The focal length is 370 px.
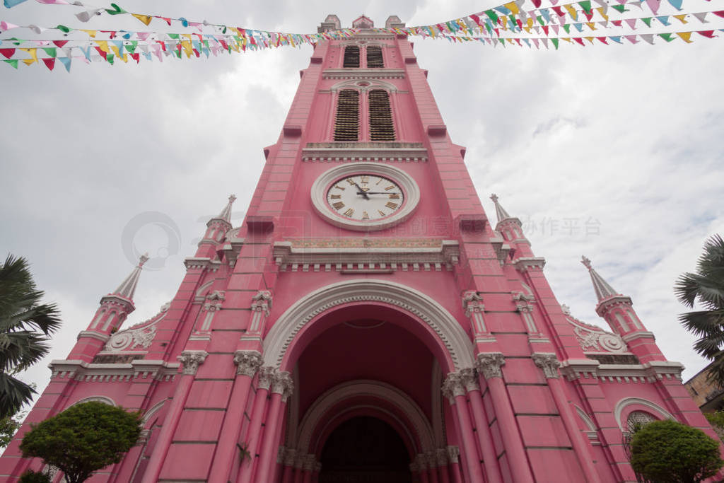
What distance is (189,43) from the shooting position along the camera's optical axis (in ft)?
29.8

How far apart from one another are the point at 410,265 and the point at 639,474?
331 inches

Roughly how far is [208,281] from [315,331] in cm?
747

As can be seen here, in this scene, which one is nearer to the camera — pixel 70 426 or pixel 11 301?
pixel 70 426

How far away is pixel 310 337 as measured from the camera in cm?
906

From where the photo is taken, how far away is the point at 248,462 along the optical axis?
6488 mm

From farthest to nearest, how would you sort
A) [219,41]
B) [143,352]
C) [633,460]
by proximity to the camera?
1. [143,352]
2. [219,41]
3. [633,460]

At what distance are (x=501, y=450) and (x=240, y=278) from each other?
6631 mm

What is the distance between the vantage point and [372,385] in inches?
486

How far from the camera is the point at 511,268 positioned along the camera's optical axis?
10508mm

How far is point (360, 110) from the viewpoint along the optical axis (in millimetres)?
16547

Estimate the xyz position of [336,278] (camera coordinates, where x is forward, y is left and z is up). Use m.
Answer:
(9.52, 0.67, -0.97)

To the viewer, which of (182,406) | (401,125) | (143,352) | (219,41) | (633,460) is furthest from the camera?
(401,125)

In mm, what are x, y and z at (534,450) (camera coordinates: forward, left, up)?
(6305, -2974, -3588)

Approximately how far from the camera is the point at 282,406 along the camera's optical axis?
780cm

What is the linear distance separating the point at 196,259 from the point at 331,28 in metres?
18.2

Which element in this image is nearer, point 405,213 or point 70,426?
point 70,426

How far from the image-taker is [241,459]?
648 cm

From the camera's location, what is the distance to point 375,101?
1747 centimetres

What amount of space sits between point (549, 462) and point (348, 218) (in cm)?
775

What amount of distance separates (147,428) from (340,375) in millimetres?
5885

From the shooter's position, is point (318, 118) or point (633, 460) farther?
point (318, 118)

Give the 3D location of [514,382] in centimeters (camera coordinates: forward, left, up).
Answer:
(712, -296, -273)
